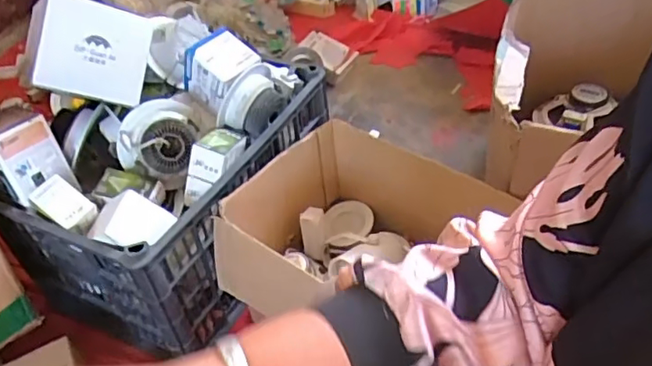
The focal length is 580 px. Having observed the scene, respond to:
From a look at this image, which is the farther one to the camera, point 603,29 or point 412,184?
point 603,29

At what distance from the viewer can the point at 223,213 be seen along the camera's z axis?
0.79 m

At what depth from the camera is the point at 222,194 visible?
2.747ft

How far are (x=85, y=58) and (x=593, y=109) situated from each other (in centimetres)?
88.5

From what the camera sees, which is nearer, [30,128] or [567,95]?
[30,128]

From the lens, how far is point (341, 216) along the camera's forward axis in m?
1.02

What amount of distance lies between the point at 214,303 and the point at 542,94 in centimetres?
73.1

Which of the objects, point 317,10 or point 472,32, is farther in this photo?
point 317,10

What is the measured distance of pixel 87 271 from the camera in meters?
0.86

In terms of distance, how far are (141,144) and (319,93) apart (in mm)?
325

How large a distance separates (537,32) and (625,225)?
890 millimetres

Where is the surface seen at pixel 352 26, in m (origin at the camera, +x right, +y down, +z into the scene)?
(0.074, -0.442, 1.624)

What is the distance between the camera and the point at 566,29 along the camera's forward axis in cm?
104.7

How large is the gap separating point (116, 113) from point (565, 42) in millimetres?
808

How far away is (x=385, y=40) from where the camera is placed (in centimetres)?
156.6

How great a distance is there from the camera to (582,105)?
109.0 cm

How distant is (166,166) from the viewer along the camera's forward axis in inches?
33.72

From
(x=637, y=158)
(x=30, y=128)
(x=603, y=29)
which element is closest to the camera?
(x=637, y=158)

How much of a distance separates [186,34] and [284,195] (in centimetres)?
34.7

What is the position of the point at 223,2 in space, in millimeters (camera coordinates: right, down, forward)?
(-280, -495, 1587)

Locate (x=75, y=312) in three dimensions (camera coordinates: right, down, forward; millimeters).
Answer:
(-424, 219, 984)

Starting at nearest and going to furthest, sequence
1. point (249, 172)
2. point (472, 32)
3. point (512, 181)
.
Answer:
1. point (512, 181)
2. point (249, 172)
3. point (472, 32)

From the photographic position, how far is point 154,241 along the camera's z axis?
77.3 cm
